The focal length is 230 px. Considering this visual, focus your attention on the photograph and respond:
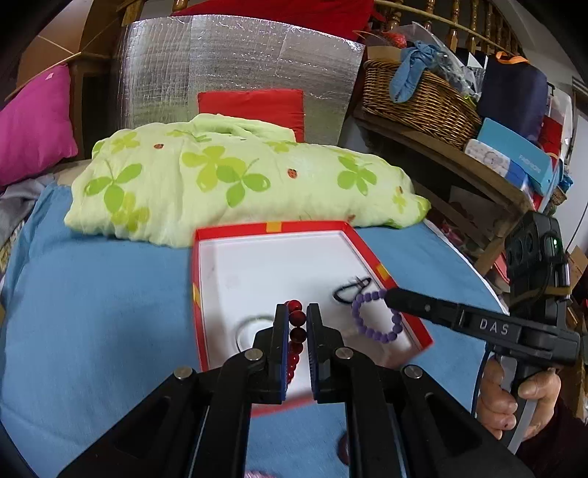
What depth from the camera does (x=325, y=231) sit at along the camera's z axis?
16.00 inches

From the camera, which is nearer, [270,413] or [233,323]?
[270,413]

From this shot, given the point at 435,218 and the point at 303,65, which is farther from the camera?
the point at 435,218

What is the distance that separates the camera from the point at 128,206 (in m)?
0.265

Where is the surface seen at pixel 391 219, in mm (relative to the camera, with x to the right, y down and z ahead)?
(216, -72, 464)

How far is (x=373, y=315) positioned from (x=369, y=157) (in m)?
0.376

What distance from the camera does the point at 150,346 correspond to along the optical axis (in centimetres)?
19.9

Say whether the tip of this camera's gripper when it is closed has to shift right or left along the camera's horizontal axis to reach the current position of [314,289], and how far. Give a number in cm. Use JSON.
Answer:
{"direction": "right", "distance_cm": 2.8}

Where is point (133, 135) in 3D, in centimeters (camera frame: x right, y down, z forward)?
(-32.4, -23.7, 32.5)

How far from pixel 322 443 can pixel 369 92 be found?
96.2cm

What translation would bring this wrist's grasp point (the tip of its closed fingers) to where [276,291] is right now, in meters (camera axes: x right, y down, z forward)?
(-0.023, 0.016, 0.161)

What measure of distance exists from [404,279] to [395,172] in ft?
0.918

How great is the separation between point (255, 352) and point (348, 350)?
36 mm

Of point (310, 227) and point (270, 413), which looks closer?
point (270, 413)

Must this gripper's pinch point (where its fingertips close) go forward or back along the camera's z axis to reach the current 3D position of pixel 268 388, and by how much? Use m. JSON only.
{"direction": "back", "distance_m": 0.063}

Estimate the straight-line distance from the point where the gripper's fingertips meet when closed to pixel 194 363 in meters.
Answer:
0.150

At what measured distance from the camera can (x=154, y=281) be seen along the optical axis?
267mm

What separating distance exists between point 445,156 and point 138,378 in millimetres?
820

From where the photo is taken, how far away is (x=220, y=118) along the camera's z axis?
0.619 m

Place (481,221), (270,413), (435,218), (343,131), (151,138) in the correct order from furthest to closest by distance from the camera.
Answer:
1. (343,131)
2. (435,218)
3. (481,221)
4. (151,138)
5. (270,413)

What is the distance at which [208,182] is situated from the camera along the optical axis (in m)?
0.326

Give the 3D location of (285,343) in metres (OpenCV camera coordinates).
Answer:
(-0.004, 0.039, 0.090)

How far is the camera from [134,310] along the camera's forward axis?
0.225 m

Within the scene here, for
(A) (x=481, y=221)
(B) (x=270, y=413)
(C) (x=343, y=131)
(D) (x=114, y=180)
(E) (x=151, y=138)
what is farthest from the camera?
(C) (x=343, y=131)

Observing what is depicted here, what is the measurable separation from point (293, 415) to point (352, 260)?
0.260 meters

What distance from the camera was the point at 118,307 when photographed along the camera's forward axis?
0.220 meters

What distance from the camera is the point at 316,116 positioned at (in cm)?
83.6
